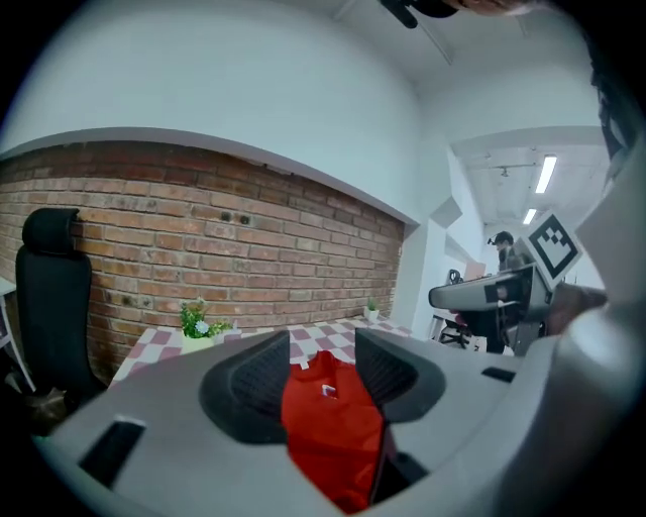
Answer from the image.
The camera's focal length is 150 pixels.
the surface at (394,122) or the surface at (311,152) in front ... surface at (311,152)
the surface at (307,243) or the surface at (195,310) in front ... surface at (195,310)
the surface at (247,315) or the surface at (288,307) in front ... surface at (247,315)
the surface at (339,399) z-depth (centimetres) ... 30
